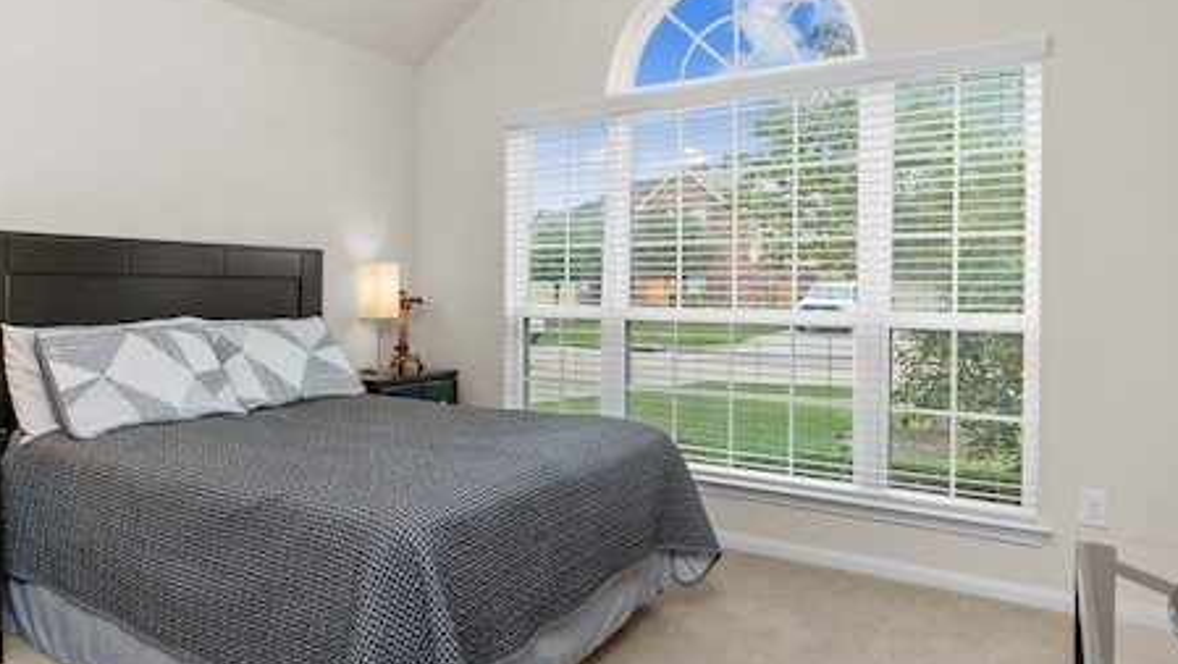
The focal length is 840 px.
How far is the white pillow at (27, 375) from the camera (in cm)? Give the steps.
Edges: (22, 326), (38, 436)
Actual size ≈ 36.8 cm
Size in the image = √((38 - 22)² + (436 - 326)²) = 111 px
Distance from the camera = focal length × actual size / size in the image = 840 × 36.8 / 111 = 278.5 cm
